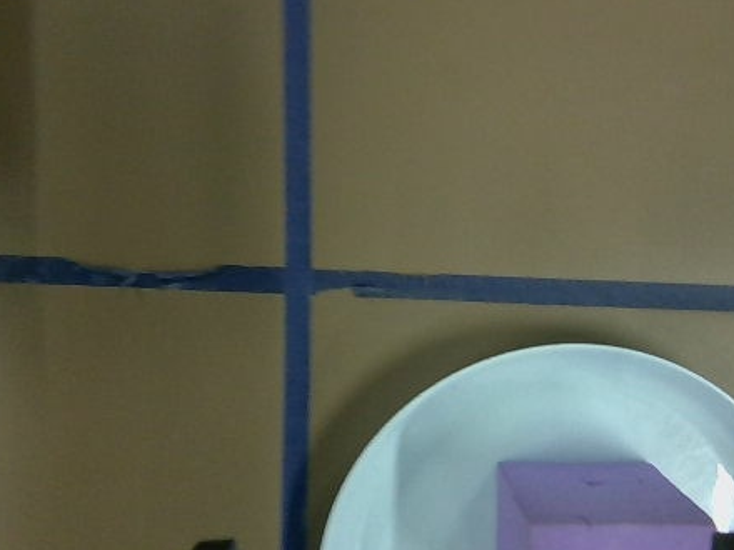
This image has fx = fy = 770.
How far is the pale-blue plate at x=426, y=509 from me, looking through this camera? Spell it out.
Eleven inches
